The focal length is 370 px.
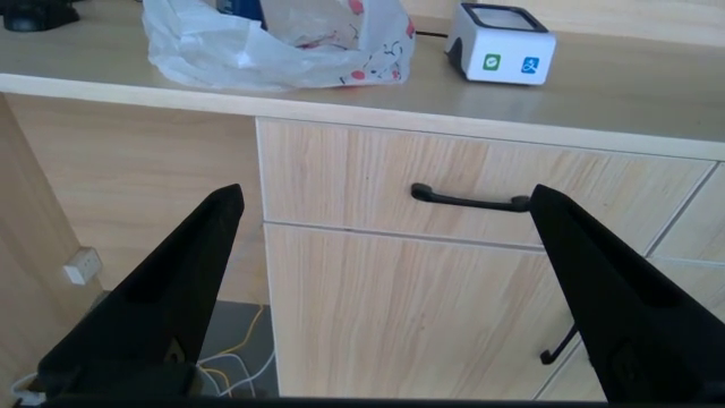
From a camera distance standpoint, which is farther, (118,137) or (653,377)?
(118,137)

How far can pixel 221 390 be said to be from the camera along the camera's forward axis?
1050 mm

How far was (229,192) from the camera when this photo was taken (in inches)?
4.69

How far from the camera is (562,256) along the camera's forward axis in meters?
0.110

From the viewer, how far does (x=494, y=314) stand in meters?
0.524

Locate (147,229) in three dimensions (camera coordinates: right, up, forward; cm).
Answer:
(-62.4, -4.1, 109.3)

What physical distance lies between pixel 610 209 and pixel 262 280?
3.218 ft

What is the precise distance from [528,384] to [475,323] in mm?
195

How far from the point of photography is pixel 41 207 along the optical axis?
39.16 inches

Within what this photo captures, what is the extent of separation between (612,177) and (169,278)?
42.6cm

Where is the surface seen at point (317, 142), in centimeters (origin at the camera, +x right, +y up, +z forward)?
(-4.2, 7.2, 36.6)

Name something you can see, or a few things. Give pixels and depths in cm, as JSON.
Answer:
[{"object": "drawer handle", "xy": [470, 200], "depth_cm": 38.6}]

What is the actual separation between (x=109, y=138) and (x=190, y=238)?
3.320 feet

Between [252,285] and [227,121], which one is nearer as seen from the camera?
[227,121]

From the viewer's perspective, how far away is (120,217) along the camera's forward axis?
1.071 m

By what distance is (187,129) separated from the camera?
88.0 centimetres

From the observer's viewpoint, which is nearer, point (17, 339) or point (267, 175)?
point (267, 175)

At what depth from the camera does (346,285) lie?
497 mm
